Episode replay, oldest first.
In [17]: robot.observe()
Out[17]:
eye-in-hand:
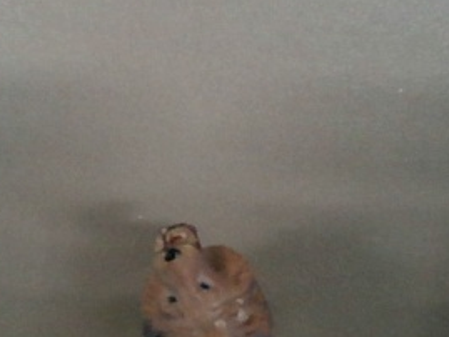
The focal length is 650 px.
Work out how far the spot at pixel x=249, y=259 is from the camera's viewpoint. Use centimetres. roughly 21.1 centimetres
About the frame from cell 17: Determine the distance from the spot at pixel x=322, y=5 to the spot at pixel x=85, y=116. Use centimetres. roughly 8.0 centimetres
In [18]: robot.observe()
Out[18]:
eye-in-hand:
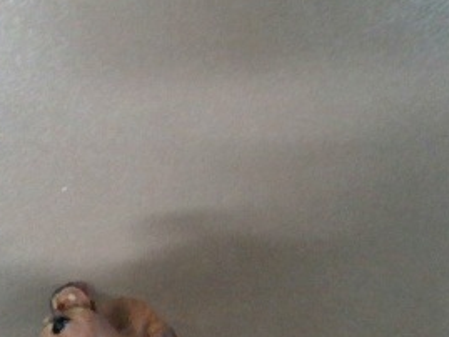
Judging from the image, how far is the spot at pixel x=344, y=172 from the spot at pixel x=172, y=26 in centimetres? roughly 6.4 centimetres
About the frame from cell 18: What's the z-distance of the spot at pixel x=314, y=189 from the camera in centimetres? roughly 19.0 centimetres
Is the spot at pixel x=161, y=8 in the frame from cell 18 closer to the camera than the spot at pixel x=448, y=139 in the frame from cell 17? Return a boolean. true
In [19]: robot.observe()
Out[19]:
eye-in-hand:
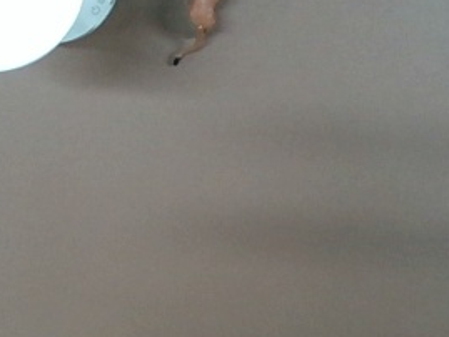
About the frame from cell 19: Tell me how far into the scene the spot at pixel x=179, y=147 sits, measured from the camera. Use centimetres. roughly 61.9 centimetres
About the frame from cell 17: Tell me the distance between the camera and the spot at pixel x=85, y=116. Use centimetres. roughly 20.2 centimetres
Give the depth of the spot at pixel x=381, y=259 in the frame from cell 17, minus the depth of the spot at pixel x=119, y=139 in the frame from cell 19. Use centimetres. -40.0 centimetres
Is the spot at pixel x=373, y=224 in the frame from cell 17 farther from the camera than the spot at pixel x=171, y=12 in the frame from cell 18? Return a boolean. true
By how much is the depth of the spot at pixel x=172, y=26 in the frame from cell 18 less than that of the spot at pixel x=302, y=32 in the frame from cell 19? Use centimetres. 42.8 centimetres
